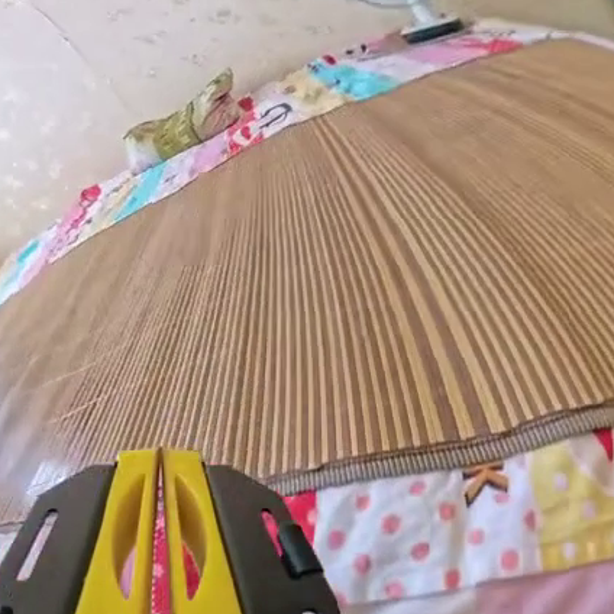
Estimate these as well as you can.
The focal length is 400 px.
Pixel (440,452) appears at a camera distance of 217 mm.
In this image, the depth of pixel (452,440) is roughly 220 mm.
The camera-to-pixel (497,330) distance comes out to 275 mm.
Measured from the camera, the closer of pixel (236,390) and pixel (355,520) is pixel (355,520).
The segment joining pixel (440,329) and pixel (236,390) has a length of 161 mm.
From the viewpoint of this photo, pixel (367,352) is 300 mm away.
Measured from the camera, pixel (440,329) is 294 mm away.
